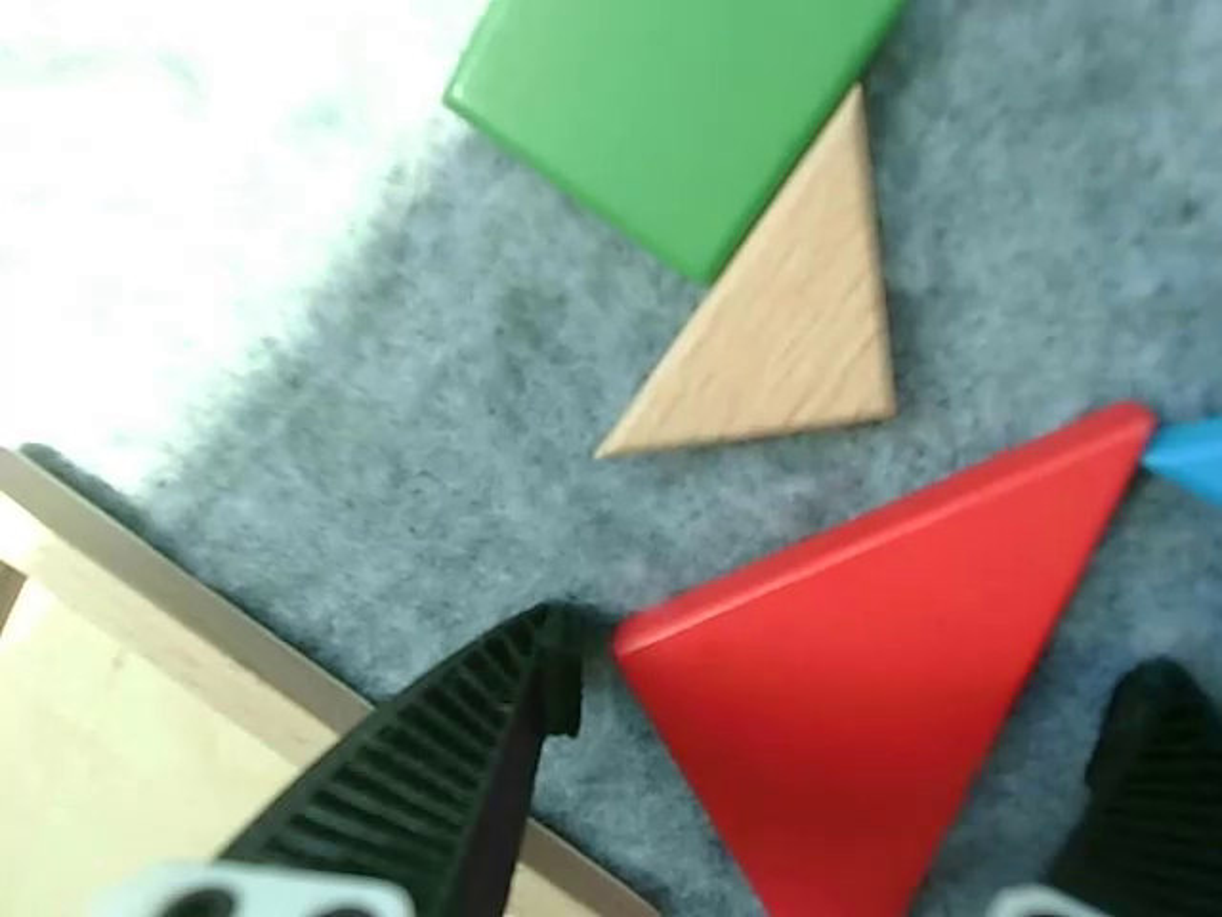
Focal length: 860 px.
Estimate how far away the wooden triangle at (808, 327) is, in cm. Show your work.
Actual size ≈ 2.3 cm
Edge pixels: (724, 268), (894, 388)
Size in pixels = √((894 − 724)² + (388 − 268)²) = 208 px
Depth = focal length × actual size / size in pixels = 860 × 2.3 / 208 = 9.5 cm
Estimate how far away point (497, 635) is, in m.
0.108
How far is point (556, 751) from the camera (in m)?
0.128
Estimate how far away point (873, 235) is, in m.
0.090
